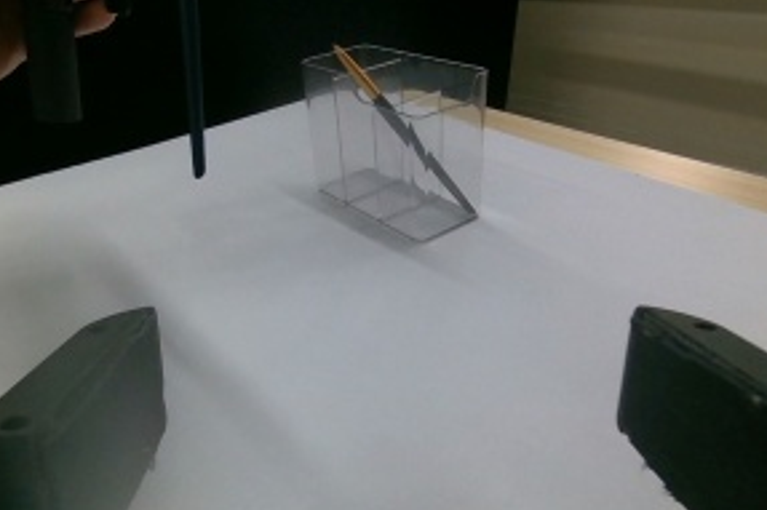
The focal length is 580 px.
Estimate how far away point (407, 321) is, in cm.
31.8
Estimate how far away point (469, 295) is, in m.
0.33
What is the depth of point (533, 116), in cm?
166.6
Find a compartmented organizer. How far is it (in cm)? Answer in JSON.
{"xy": [391, 142], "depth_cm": 36.3}
